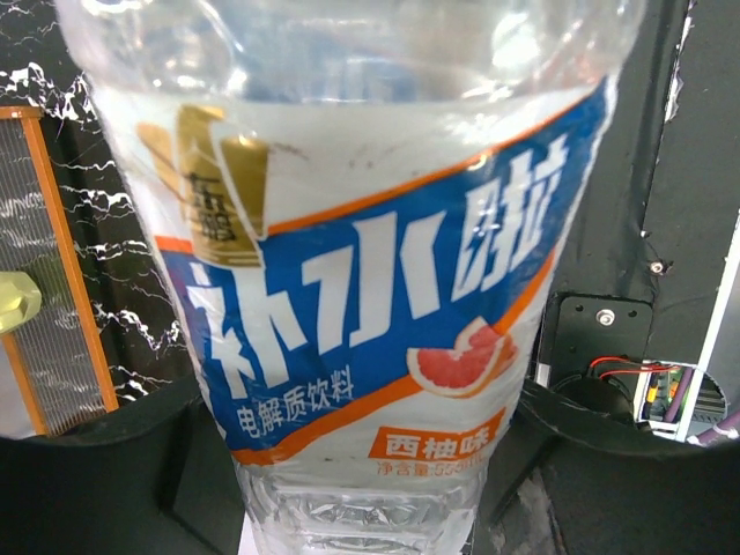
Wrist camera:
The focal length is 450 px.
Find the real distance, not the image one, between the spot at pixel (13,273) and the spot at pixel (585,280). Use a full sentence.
As the crow flies, the spot at pixel (13,273) to the spot at pixel (585,280) is 0.652 m.
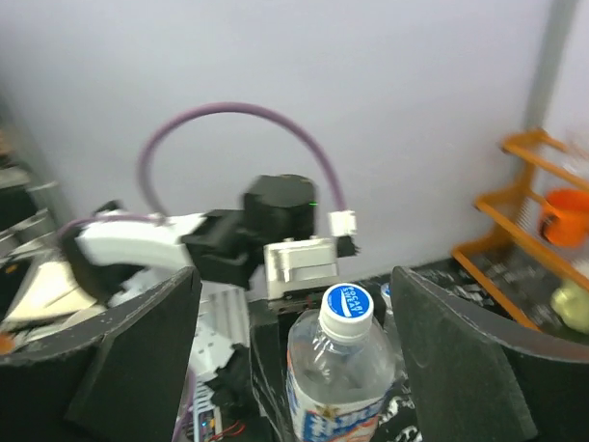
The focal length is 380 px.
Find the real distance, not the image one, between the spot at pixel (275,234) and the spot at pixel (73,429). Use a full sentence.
As the crow flies, the spot at pixel (275,234) to the spot at pixel (73,429) is 0.278 m.
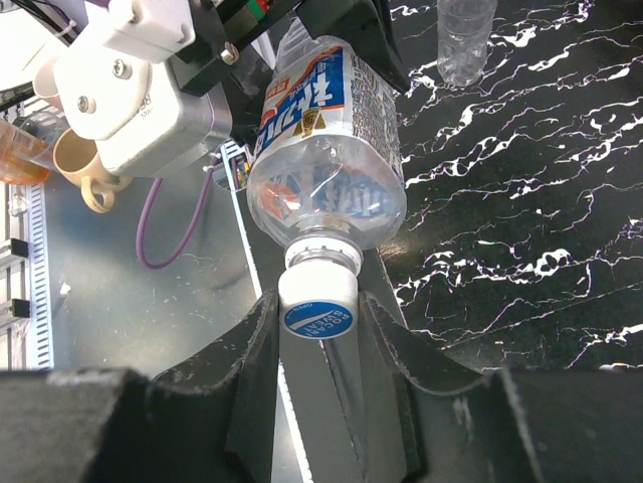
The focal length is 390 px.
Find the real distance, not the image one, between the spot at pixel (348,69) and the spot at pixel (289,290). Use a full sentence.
As the crow flies, the spot at pixel (348,69) to the spot at pixel (289,290) is 0.111 m.
